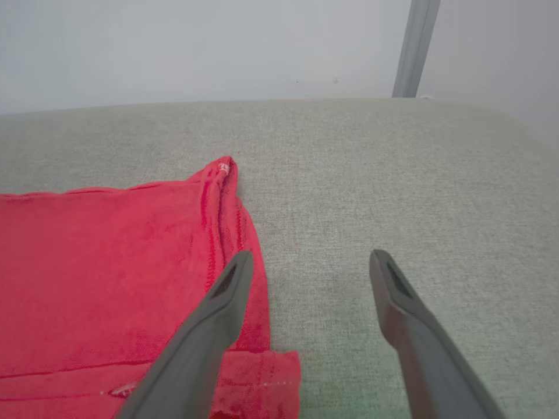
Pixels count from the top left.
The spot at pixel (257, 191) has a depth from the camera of 220mm.
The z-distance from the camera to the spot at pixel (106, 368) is 138mm.
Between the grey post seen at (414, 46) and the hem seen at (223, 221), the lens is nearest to the hem.
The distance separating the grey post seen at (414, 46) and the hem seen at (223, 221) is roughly 457mm.
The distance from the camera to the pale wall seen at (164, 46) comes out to 454mm.
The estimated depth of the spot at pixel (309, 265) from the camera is 174mm.
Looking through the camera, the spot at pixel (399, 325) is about 78mm away.
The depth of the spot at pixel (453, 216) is 194mm.
